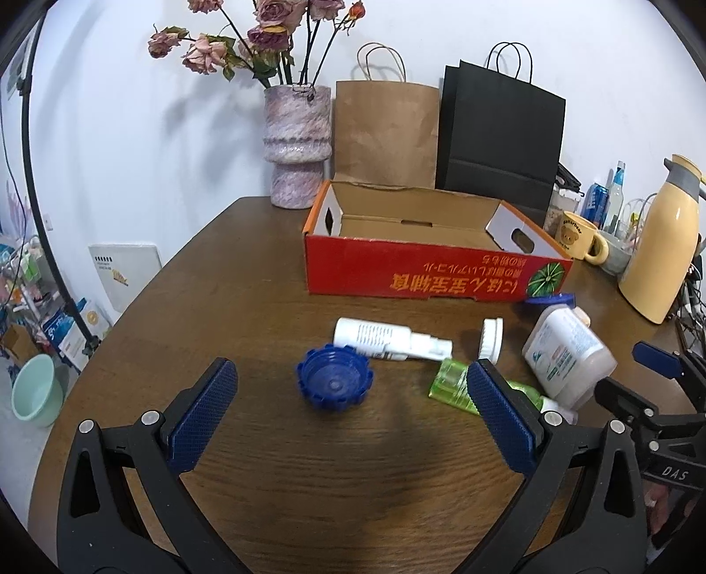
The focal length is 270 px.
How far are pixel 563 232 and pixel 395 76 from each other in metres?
0.480

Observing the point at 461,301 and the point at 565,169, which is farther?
the point at 565,169

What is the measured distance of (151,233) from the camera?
2.149 ft

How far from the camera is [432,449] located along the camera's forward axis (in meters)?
0.152

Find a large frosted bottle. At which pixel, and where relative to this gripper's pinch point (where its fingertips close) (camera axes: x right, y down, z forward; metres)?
(567, 356), offset (0.171, 0.025, 0.027)

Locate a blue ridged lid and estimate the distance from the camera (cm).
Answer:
(334,383), 18.7 cm

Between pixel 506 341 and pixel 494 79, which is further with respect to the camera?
pixel 494 79

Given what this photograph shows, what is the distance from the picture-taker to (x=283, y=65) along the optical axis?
0.346 metres

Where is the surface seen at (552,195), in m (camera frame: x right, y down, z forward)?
(0.437, -0.184, 0.451)

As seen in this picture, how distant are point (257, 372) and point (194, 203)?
1.946ft

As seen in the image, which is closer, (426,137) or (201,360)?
(201,360)

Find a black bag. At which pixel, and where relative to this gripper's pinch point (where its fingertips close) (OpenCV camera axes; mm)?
[499, 141], offset (277, -292, 275)

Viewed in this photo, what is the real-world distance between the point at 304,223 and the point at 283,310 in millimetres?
225

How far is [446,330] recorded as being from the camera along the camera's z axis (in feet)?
0.827

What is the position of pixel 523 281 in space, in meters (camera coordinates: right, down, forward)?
(0.201, 0.002, 0.273)

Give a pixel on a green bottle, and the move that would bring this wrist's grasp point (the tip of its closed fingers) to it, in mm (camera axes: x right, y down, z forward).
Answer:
[455, 385], offset (72, 38, 38)

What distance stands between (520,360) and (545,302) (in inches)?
2.70

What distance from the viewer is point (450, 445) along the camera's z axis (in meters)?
0.153

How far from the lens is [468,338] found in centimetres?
24.3

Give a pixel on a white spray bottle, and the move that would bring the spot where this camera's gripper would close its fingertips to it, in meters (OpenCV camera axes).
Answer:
(388, 339), offset (0.030, 0.011, 0.075)

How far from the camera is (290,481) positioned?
130mm

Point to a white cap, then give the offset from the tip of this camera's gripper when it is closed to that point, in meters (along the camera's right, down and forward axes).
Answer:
(491,337), offset (0.116, 0.013, 0.070)

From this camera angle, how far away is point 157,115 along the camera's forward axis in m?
0.467
